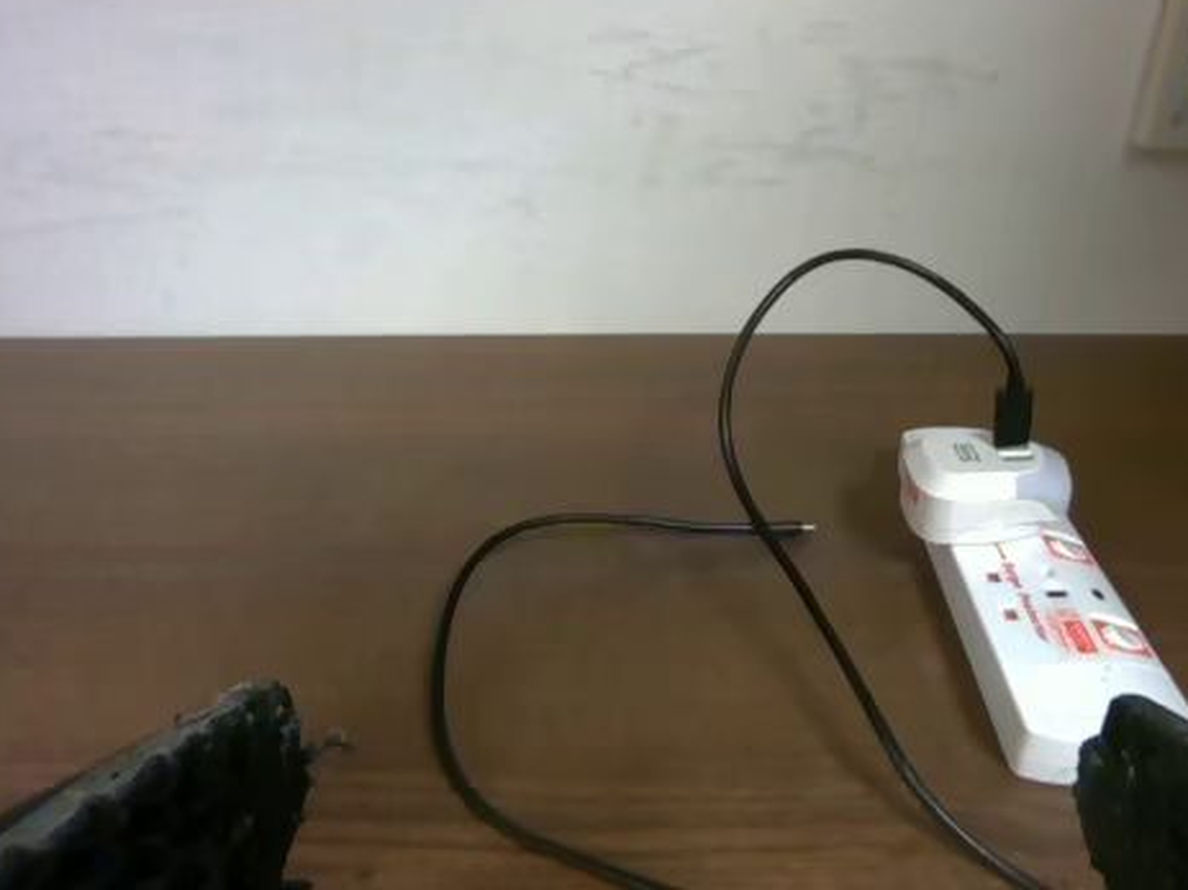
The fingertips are 17.5 centimeters off the tabletop.
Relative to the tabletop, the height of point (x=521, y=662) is 0.0 centimeters.
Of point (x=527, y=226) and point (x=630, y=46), point (x=527, y=226) is lower.
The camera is 25.1 centimeters above the tabletop.
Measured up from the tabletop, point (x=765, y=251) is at 6.5 centimeters.
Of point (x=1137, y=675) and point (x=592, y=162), point (x=1137, y=675) is lower.
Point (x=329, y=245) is 7.0 centimeters above the tabletop.
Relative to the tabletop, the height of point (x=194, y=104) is 16.6 centimeters.
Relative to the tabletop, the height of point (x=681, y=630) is 0.0 centimeters.
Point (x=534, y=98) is 17.0 centimeters above the tabletop.
